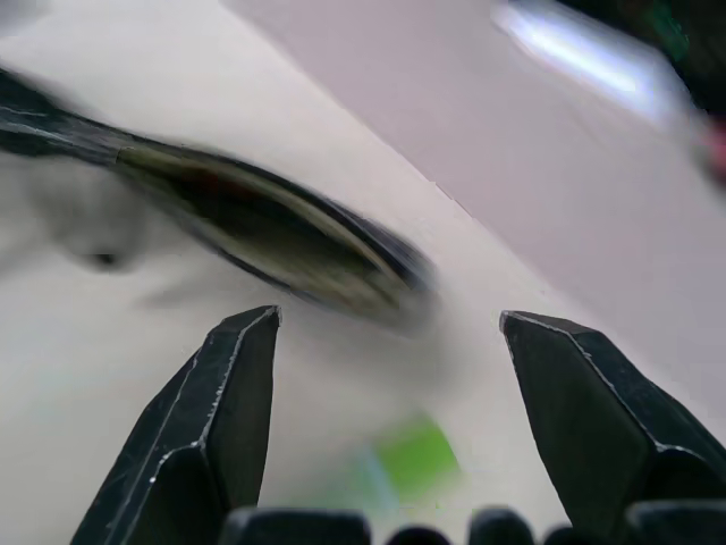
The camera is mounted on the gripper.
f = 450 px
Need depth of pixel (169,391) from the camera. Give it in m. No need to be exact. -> 0.07
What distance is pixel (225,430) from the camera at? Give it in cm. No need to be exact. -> 6
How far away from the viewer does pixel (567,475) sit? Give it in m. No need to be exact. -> 0.07
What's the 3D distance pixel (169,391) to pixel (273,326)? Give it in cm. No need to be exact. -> 3
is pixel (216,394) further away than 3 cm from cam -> yes
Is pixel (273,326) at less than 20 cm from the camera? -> yes
